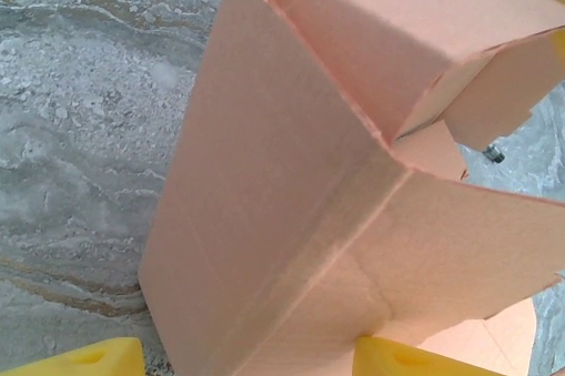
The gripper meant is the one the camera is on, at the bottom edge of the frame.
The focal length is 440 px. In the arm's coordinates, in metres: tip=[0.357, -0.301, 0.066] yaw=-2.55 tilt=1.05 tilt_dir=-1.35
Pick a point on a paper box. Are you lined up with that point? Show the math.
Paper box: pixel (319, 224)
Spot straight below the gripper: (248, 361)
Offset right in the image ~ -0.013 m, ignoring height (the point only appears right of the landing spot because of the viewpoint)
Offset up in the image ~ 0.013 m
Image right, in the arm's axes = (cos(yaw), sin(yaw)) = (cos(-2.55), sin(-2.55)) = (-0.830, -0.558)
Image up, in the arm's axes = (-sin(yaw), cos(yaw)) = (0.558, -0.830)
Move = offset right * image right + offset up * image up = -0.013 * (-0.830, -0.558) + 0.013 * (0.558, -0.830) = (0.018, -0.004) m
Goal = tip + move = (0.357, -0.301) + (0.018, -0.004) = (0.375, -0.305) m
Distance to move = sqrt(0.018**2 + (-0.004)**2) = 0.018 m
Lined up (within 0.02 m)? 0.018 < 0.02, so yes
